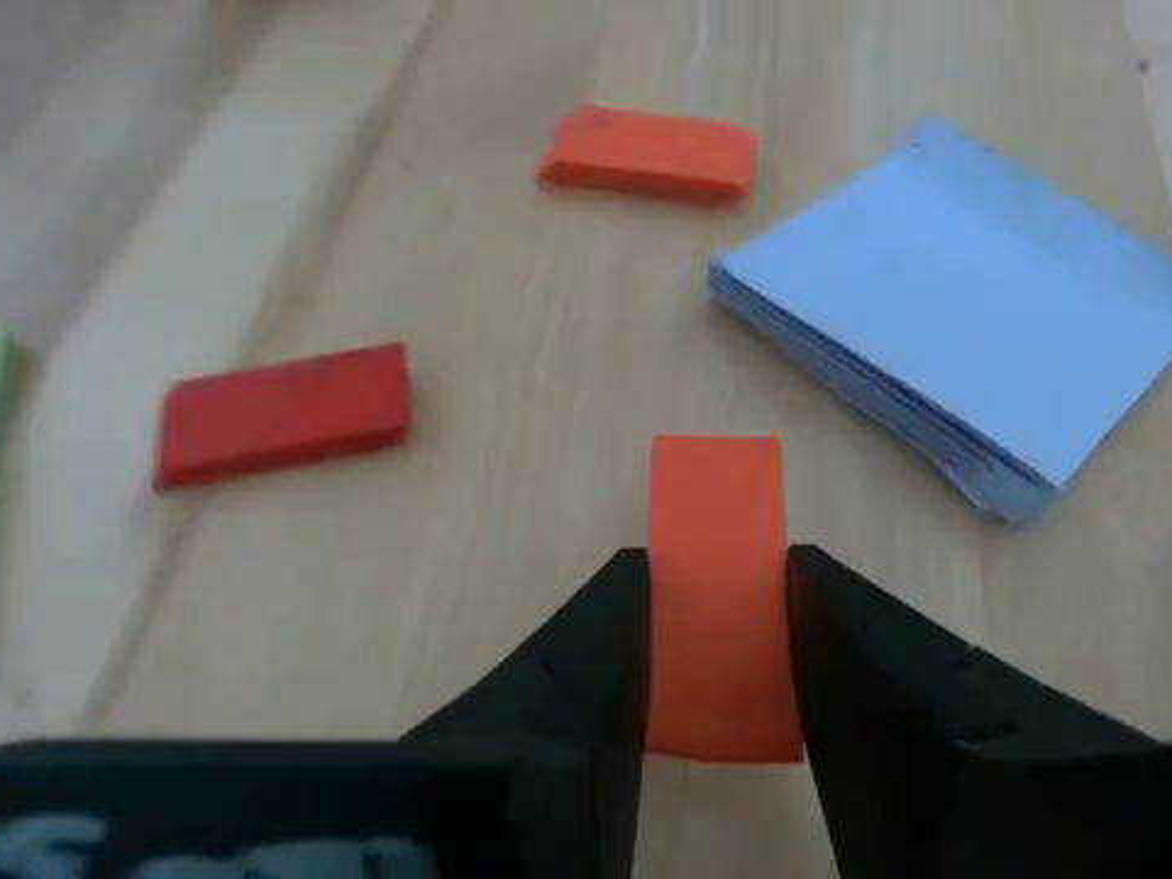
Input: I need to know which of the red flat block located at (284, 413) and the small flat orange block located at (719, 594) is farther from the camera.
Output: The red flat block.
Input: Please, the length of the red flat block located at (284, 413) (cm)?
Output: ~4.7 centimetres.
